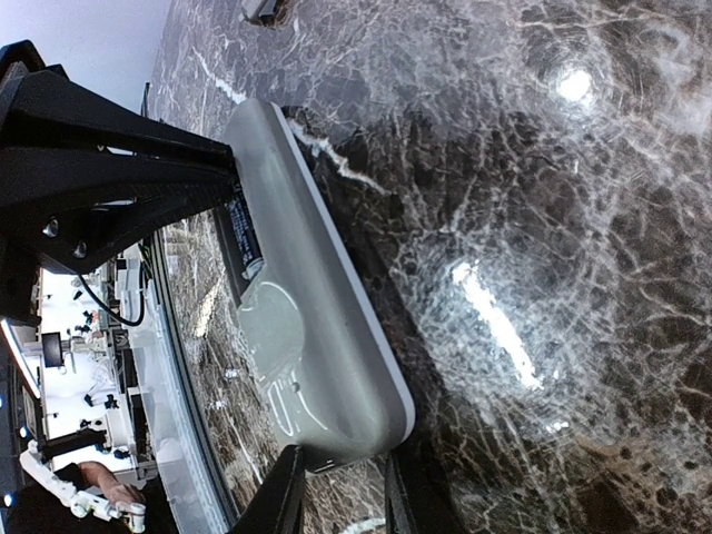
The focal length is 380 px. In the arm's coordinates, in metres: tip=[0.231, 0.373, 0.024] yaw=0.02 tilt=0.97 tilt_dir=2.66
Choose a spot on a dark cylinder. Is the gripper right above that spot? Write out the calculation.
Dark cylinder: pixel (243, 234)
Where the gripper would land: (346, 461)
Gap right in the image ~ -0.042 m
Gap up in the image ~ 0.062 m
Image right, in the arm's axes = (cos(yaw), sin(yaw)) = (cos(0.02), sin(0.02)) = (1.000, 0.020)
Image up, in the arm's axes = (-sin(yaw), cos(yaw)) = (-0.020, 1.000)
Move = gap right * image right + gap up * image up = -0.042 * (1.000, 0.020) + 0.062 * (-0.020, 1.000) = (-0.043, 0.061) m
Goal = tip + move = (0.231, 0.373) + (-0.043, 0.061) = (0.188, 0.434) m
Length of the move = sqrt((-0.043)**2 + 0.061**2) = 0.075 m
Lined up (within 0.02 m)? 0.075 >= 0.02, so no
